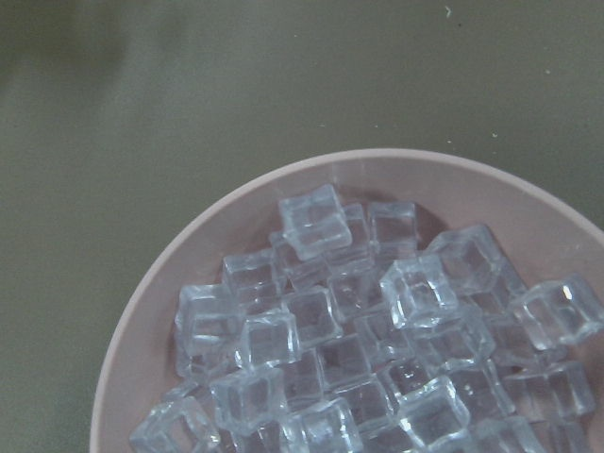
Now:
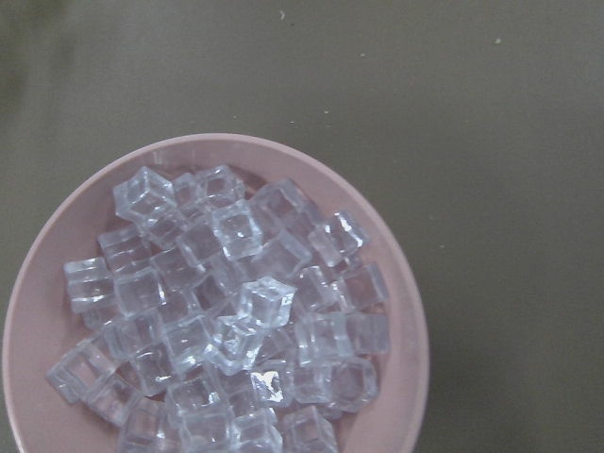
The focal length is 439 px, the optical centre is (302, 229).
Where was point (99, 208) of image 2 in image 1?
[235, 228]
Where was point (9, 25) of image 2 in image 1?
out of view
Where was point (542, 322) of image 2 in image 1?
out of view
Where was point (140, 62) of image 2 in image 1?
[262, 49]
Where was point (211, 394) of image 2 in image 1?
out of view
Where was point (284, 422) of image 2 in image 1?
out of view
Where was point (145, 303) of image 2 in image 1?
[270, 357]
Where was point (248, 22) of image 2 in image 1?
[400, 17]
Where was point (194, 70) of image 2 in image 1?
[328, 65]
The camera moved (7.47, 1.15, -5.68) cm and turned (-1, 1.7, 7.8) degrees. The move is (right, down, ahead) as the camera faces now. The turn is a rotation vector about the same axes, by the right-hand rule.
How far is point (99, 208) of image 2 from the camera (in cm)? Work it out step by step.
In image 1: (235, 228)
Lens distortion: small
Corrected for the turn = (235, 228) rotated by (1, -1.7, -7.8) degrees = (222, 230)
Disparity in x = 222 - 99 = 123 px
Pixels from centre = 222 - 302 = -80 px
Depth = (focal length * move right - pixels from centre * move ahead) / disparity = (439 * 7.47 - (-80) * (-5.68)) / 123 = (3279.33 - 454.4) / 123 = 2824.93 / 123 = 23.0 cm
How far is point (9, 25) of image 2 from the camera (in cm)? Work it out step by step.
In image 1: out of view, so can't triangulate
Depth by eye ≈ 36.3 cm
